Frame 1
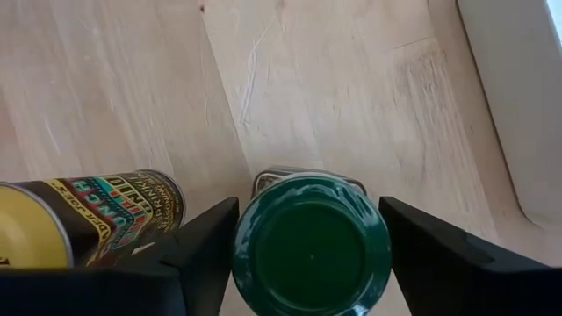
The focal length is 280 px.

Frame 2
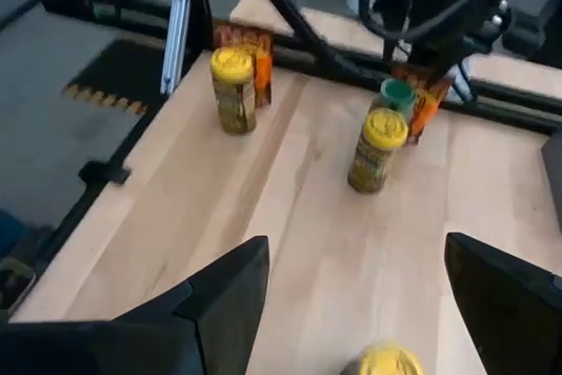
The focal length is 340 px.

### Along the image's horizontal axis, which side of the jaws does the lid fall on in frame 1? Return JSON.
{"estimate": "left"}

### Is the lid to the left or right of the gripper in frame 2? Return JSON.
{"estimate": "right"}

